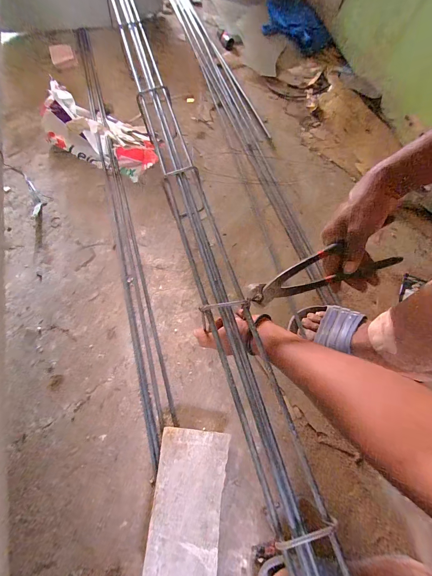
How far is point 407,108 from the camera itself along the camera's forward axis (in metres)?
0.860

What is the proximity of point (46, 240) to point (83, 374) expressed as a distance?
1.139 feet

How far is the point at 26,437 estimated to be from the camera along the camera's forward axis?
1.548 ft

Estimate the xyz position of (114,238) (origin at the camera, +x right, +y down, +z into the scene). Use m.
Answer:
(-0.248, -0.120, 0.645)

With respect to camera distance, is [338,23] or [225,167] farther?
[338,23]

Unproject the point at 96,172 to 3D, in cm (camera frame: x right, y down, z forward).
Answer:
(-33.1, -32.1, 73.6)

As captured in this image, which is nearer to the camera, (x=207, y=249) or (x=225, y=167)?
(x=207, y=249)

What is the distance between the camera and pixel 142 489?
0.447 m

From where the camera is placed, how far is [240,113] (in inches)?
32.51

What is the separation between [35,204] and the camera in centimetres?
69.1

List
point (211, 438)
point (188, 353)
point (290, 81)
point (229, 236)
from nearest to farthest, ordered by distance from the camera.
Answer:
point (211, 438), point (188, 353), point (229, 236), point (290, 81)

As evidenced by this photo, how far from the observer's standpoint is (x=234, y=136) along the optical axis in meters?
0.780

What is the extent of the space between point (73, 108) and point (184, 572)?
1.067 m

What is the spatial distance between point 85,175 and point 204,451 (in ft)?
2.443

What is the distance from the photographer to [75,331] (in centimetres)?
55.6

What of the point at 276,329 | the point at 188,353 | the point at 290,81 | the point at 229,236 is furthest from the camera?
the point at 290,81

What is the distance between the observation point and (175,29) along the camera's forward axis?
1.075 meters

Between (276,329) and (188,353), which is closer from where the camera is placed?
(276,329)

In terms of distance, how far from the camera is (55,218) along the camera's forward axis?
0.680 meters

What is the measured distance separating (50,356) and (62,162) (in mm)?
557

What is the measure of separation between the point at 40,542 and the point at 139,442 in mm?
195

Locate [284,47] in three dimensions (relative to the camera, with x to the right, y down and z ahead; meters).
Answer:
(0.259, -0.905, 0.996)

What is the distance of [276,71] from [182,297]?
0.919 metres
